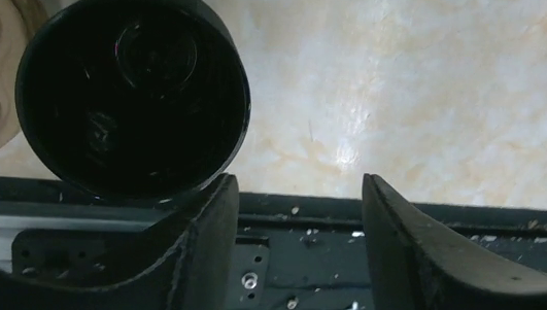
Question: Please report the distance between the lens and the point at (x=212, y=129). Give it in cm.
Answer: 22.4

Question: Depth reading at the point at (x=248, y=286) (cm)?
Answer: 40.6

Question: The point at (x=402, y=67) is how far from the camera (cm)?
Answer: 34.6

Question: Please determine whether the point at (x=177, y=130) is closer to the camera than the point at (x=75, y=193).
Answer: yes

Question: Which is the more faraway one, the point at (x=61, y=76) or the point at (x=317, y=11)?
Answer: point at (x=317, y=11)

